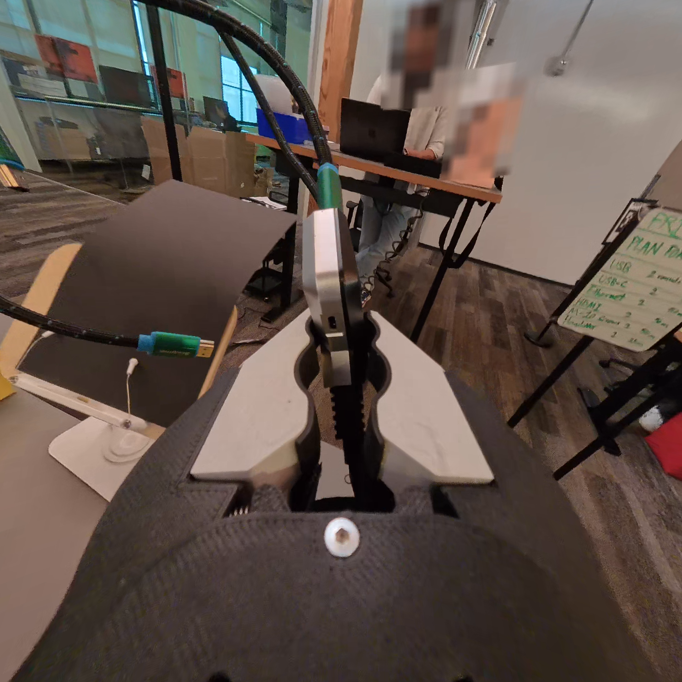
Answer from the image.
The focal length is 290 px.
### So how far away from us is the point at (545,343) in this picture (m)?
2.55m

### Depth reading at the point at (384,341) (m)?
0.11m

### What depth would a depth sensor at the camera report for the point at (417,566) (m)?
0.05m

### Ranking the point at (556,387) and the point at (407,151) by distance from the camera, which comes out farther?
the point at (556,387)

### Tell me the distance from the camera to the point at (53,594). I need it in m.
0.37m

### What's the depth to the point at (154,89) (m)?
4.42m

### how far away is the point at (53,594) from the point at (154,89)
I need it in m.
6.36m

